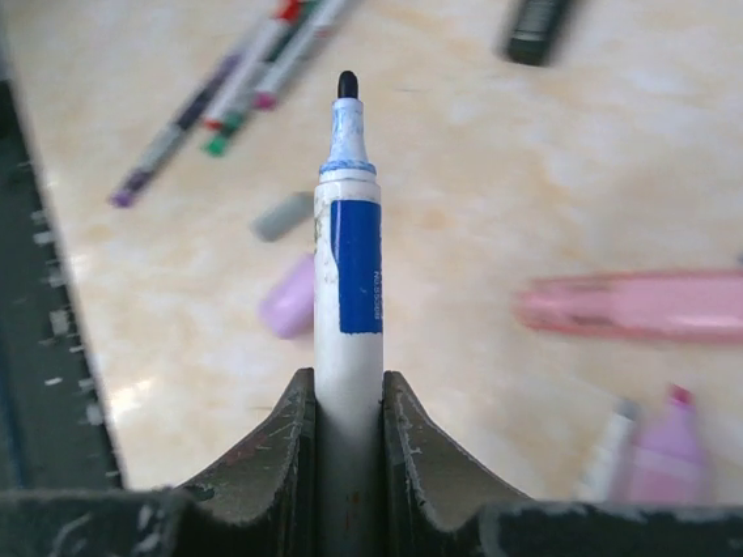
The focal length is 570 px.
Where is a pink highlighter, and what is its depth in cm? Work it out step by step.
Pixel: (696, 306)
Opposite edges: (640, 273), (640, 337)
Size in the image = 337 - 273 = 64 px
Real size ~ 2.4 cm
Depth = focal length * real size / size in the image = 570 * 2.4 / 64 = 21.4 cm
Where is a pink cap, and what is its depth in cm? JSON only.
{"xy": [288, 303], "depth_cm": 26.3}
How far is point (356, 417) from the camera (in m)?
0.114
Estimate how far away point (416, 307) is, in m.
0.258
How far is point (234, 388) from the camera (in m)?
0.286
